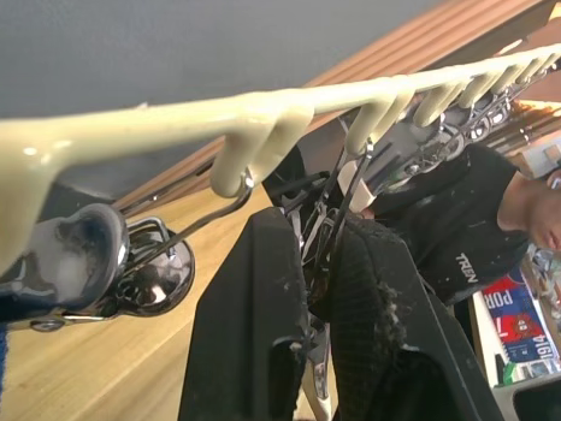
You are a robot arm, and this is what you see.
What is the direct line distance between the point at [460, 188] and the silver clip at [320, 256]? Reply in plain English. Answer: About 39.2 in, straight-line.
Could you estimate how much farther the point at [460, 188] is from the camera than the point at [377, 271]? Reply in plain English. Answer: It's 37.2 in deeper.
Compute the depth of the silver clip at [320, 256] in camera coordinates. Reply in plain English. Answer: That's 3.8 in.
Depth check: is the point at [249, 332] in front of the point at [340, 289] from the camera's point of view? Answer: yes
